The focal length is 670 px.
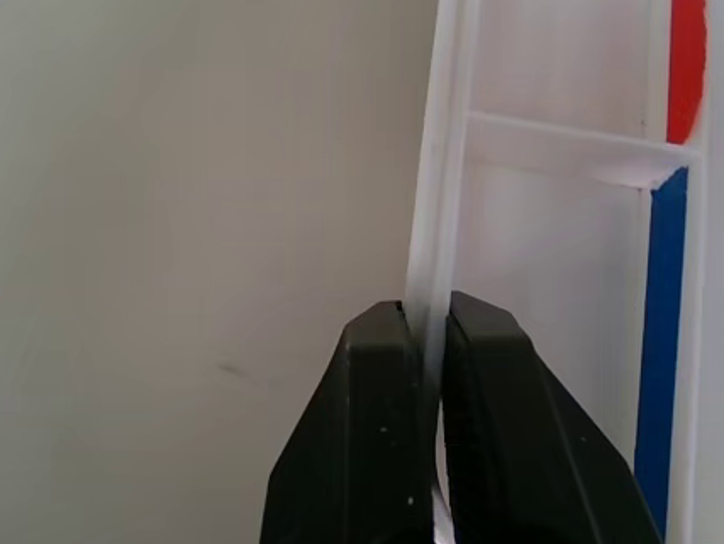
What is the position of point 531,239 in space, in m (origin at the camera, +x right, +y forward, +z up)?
(0.031, 0.122, 0.006)

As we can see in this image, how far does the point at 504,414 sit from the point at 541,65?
85 mm

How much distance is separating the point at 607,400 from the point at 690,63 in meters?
0.071

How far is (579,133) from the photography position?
0.406ft

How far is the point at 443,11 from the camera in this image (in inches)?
4.40

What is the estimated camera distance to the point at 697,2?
137 mm

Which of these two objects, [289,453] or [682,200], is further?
[682,200]

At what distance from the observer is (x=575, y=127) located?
12.7 centimetres

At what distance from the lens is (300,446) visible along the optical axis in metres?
0.067

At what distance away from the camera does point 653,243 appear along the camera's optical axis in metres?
0.125

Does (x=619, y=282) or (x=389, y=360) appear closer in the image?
(x=389, y=360)

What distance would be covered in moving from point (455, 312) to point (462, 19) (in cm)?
5.4

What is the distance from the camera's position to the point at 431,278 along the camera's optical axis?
9.1 cm

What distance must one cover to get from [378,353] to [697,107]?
0.316ft

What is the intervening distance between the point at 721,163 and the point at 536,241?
0.042m

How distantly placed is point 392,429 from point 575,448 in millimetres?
18

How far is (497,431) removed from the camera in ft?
0.215

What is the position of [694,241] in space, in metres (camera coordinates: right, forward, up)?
(0.063, 0.125, 0.006)

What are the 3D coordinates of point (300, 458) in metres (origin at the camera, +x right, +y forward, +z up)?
(-0.006, 0.066, -0.018)

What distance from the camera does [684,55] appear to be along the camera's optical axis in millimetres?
134

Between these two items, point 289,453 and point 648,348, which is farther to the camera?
point 648,348
